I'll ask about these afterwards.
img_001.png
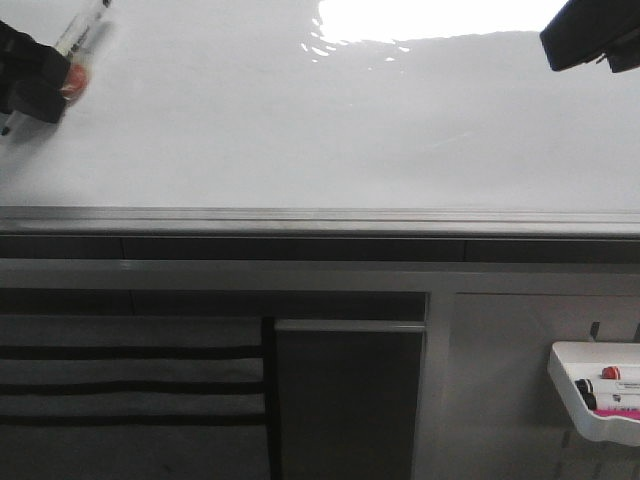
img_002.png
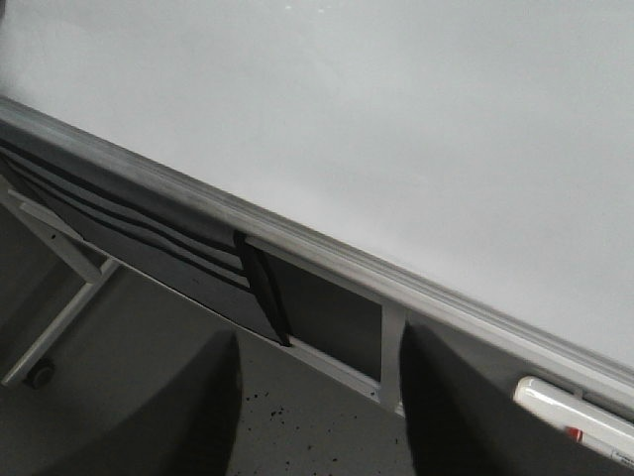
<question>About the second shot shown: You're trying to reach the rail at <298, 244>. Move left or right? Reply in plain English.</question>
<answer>Left.</answer>
